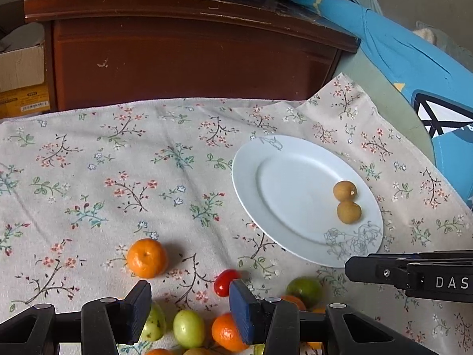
(1) narrower than 14 millimeters, the orange at x=147, y=261? Write 1 for yes and 0 for no.
Solution: 0
(2) Work out which of the plate at x=285, y=178 and the orange at x=147, y=261 is closer to the camera.
Solution: The orange
(3) Which is farther from the spot the photo was taken from, the red cherry tomato at x=221, y=286 or the brown fruit at x=350, y=212?
Solution: The brown fruit
